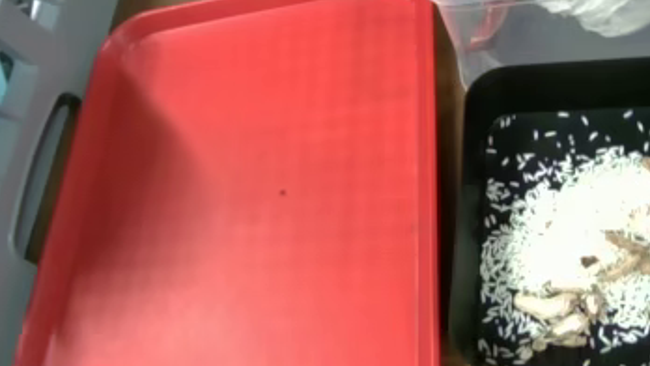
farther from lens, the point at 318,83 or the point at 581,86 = The point at 318,83
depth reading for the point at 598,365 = 31.3cm
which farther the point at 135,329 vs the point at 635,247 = The point at 135,329
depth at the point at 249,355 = 38.9cm
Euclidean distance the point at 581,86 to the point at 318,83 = 19.3cm
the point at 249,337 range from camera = 39.5cm
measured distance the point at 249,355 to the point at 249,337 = 1.2cm
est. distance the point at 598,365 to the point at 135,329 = 30.0cm
